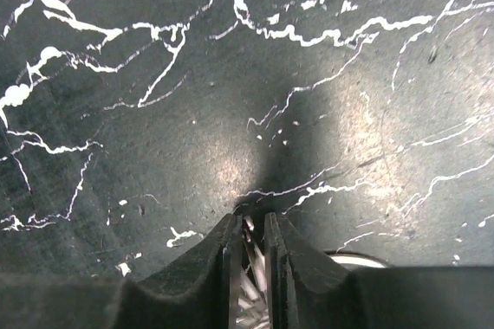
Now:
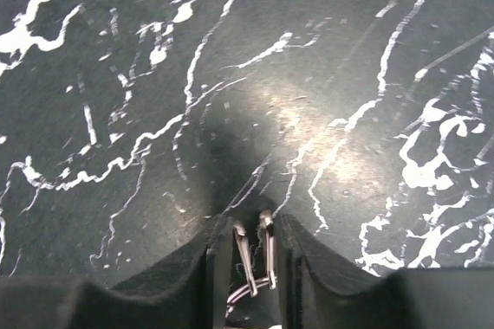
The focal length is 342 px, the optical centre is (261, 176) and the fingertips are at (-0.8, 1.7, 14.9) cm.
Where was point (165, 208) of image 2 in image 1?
[354, 108]
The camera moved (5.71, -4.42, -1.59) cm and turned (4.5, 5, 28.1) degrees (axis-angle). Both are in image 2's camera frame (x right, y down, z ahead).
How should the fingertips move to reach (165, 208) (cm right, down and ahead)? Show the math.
Match in image 1: (354, 108)
Lens distortion: small
Without the rotation = (354, 108) rotated by (-4.5, -5, -28.1) degrees = (288, 108)
Disparity in x = 288 - 165 = 123 px
Pixels from centre = 288 - 261 = 27 px
Depth = (focal length * move right - pixels from centre * move ahead) / disparity = (342 * 5.71 - 27 * (-1.59)) / 123 = (1952.82 - (-42.93)) / 123 = 1995.75 / 123 = 16.2 cm
Right of the camera = (x - centre x) * depth / focal length = (165 - 261) * 16.2 / 342 = -4.5 cm
Down from the camera = (y - centre y) * depth / focal length = (208 - 176) * 16.2 / 342 = 1.5 cm
From the fingertips = (right, down, depth) - fingertips = (-4.5, 1.5, 16.2) - (-0.8, 1.7, 14.9) = (-3.7, -0.2, 1.3) cm
Would the fingertips close on that exact spot? maybe
